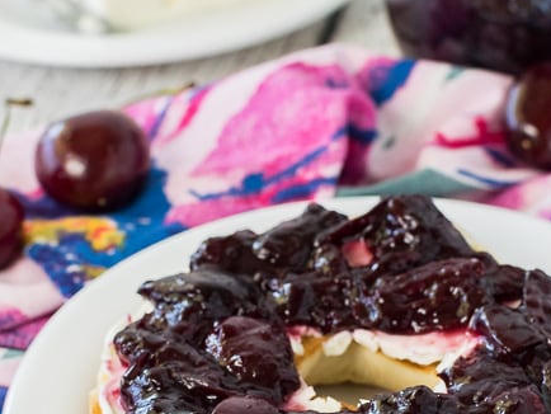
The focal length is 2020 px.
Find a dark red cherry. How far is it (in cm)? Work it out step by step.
Pixel: (93, 160)
Edge pixels: (34, 168), (149, 153)
Size in the image = √((149 − 34)² + (168 − 153)²) = 116 px
Physical size ≈ 2.9 cm
Depth = focal length × physical size ÷ size in the image = 2020 × 2.9 ÷ 116 = 50.5 cm
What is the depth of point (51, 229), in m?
0.513
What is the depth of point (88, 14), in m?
0.610
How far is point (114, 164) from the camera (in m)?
0.515
